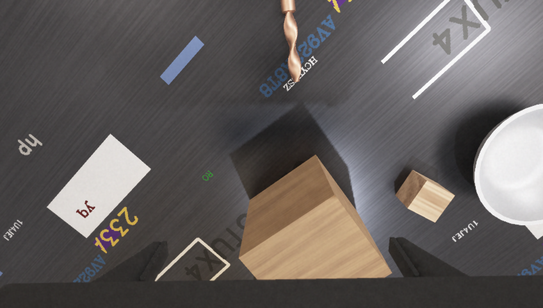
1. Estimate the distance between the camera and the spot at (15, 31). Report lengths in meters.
0.213 m.
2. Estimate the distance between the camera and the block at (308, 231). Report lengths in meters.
0.164 m.
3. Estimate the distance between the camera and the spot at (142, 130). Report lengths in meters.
0.230 m.
